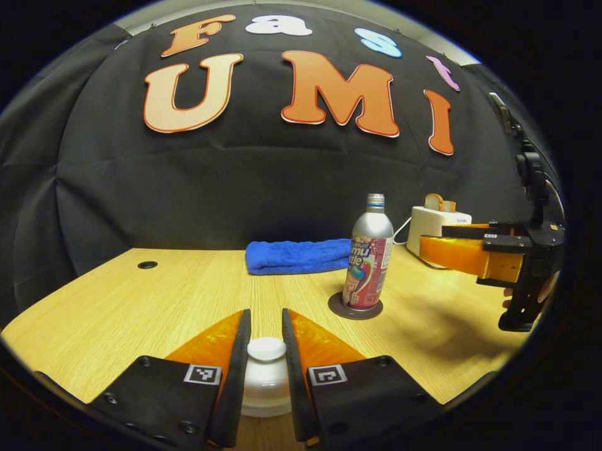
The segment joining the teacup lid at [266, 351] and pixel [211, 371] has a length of 35 millimetres.
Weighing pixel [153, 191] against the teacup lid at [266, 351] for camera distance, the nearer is the teacup lid at [266, 351].
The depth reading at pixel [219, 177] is 488 millimetres.
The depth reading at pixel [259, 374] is 69 millimetres.
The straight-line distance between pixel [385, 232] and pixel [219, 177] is 433 millimetres.
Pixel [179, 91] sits 369 millimetres from the camera.
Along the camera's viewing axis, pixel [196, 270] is 426 millimetres out.
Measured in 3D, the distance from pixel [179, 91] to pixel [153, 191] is 358 millimetres.
